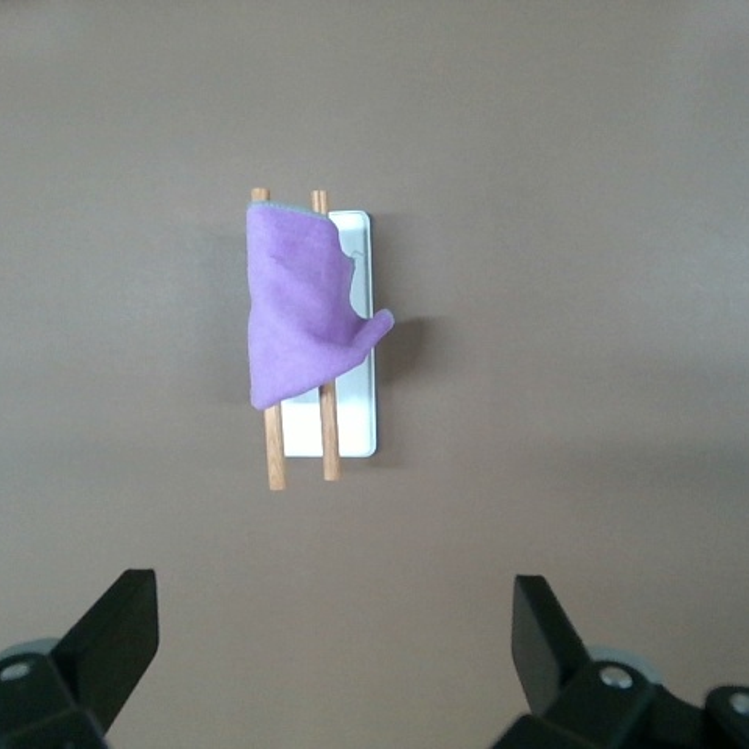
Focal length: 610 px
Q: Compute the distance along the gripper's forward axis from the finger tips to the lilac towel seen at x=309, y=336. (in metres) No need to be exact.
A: Roughly 0.30 m.
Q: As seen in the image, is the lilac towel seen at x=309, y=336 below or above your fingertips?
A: The lilac towel seen at x=309, y=336 appears above the fingertips in the image.
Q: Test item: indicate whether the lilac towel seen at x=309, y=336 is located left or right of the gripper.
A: Left, judging by the image.
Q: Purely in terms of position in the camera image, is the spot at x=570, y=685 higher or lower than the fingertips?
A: In the camera image, the spot at x=570, y=685 appears lower than the fingertips.
